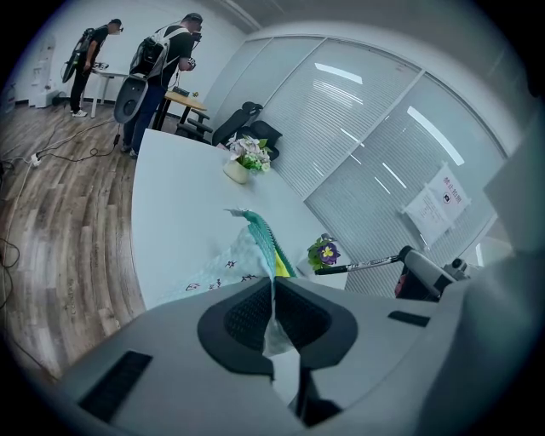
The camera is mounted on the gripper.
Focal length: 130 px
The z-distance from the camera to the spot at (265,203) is 59 centimetres.
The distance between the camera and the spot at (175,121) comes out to 210 centimetres.
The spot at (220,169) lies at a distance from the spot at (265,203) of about 26 centimetres.
